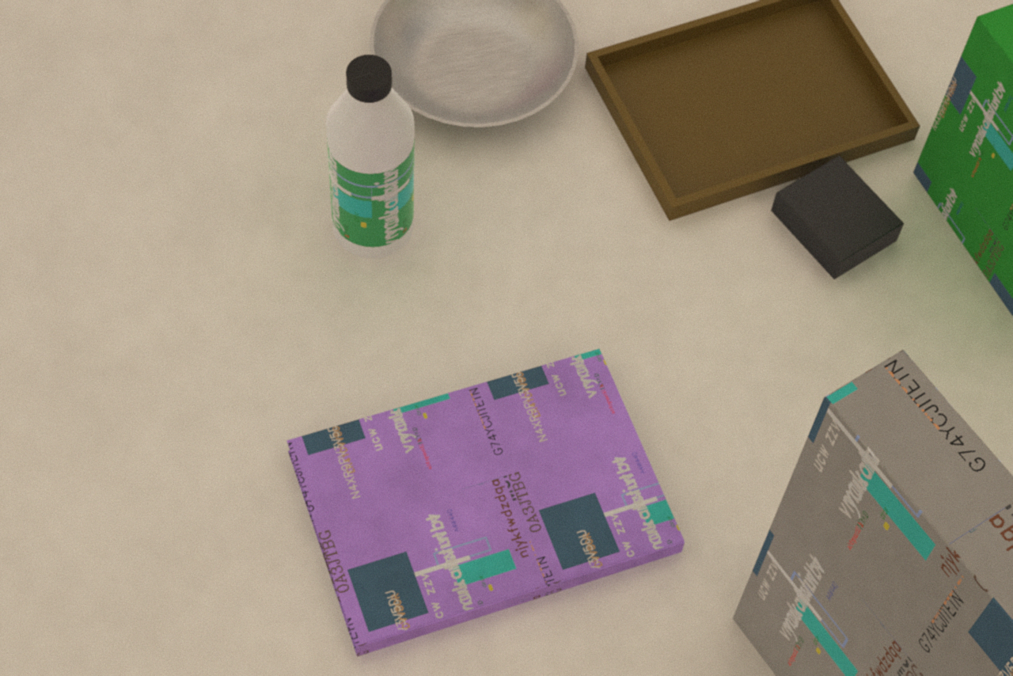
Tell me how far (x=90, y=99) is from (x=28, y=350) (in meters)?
0.22

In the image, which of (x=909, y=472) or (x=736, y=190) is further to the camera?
(x=736, y=190)

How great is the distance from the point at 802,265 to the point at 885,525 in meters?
0.43

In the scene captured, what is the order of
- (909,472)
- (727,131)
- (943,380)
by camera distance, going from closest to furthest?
(909,472)
(943,380)
(727,131)

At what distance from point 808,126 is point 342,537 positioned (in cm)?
49.5

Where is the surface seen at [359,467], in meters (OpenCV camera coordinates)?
(-0.099, 0.087, 1.234)

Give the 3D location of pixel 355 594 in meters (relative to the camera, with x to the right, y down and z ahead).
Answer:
(-0.098, 0.166, 1.188)

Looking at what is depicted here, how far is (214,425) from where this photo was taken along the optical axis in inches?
49.73

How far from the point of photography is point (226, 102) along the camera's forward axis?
1.40 meters

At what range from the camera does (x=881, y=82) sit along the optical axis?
1.42 m

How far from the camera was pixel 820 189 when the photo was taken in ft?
4.45

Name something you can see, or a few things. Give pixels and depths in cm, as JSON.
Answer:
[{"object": "bottle", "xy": [371, 161], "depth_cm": 123.4}, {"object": "bowl", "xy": [476, 56], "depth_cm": 143.1}]

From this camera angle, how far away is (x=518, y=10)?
4.744ft

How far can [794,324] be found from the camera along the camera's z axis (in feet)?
4.35

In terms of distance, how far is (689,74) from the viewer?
143.4cm

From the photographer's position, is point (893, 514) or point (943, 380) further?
point (943, 380)

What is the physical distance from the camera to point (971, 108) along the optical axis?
1290mm

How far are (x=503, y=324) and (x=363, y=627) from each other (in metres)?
0.26
